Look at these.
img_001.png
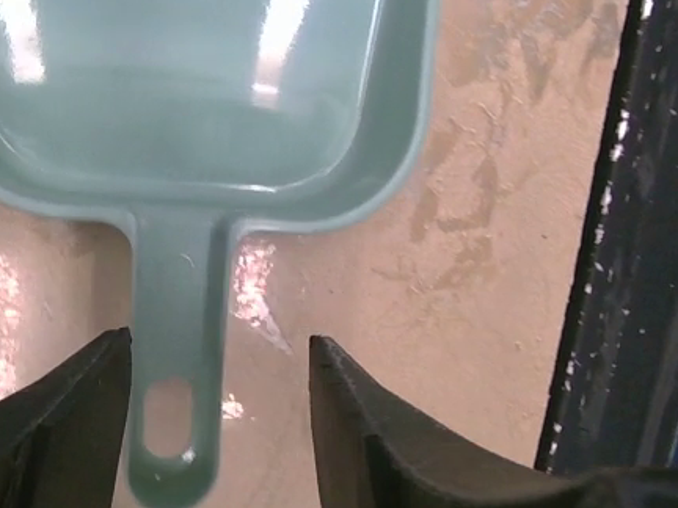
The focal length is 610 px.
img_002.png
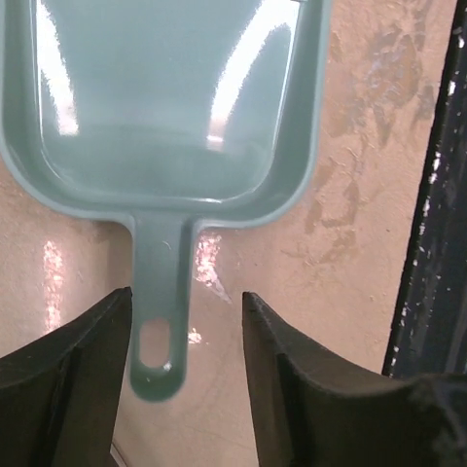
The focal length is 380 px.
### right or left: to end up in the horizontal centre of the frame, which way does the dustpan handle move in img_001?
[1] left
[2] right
2

